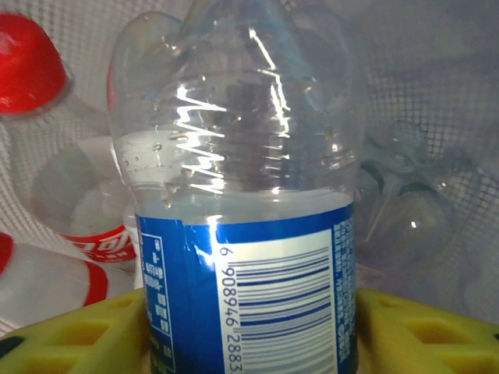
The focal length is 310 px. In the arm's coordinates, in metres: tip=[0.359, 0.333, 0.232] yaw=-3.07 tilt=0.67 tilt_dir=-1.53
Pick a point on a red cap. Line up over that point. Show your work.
Red cap: pixel (32, 68)
Going straight down, the gripper lands at: (255, 303)
Offset right in the image: about -0.069 m
Offset up in the image: about 0.072 m
Image right, in the arm's axes = (cos(yaw), sin(yaw)) = (cos(-3.07), sin(-3.07)) = (-0.997, -0.072)
Image up, in the arm's axes = (-sin(yaw), cos(yaw)) = (0.072, -0.997)
Move = offset right * image right + offset up * image up = -0.069 * (-0.997, -0.072) + 0.072 * (0.072, -0.997) = (0.074, -0.067) m
New position = tip + move = (0.359, 0.333) + (0.074, -0.067) = (0.433, 0.266) m
Distance to move = sqrt(0.074^2 + (-0.067)^2) = 0.100 m
Lined up before the move (within 0.02 m)? 0.100 >= 0.02, so no
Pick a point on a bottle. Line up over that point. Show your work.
Bottle: pixel (66, 182)
Going straight down, the gripper lands at: (255, 303)
Offset right in the image: about -0.083 m
Offset up in the image: about 0.046 m
Image right, in the arm's axes = (cos(yaw), sin(yaw)) = (cos(-3.07), sin(-3.07)) = (-0.997, -0.072)
Image up, in the arm's axes = (-sin(yaw), cos(yaw)) = (0.072, -0.997)
Move = offset right * image right + offset up * image up = -0.083 * (-0.997, -0.072) + 0.046 * (0.072, -0.997) = (0.086, -0.040) m
New position = tip + move = (0.359, 0.333) + (0.086, -0.040) = (0.445, 0.293) m
Distance to move = sqrt(0.086^2 + (-0.040)^2) = 0.095 m
Lined up before the move (within 0.02 m)? 0.095 >= 0.02, so no
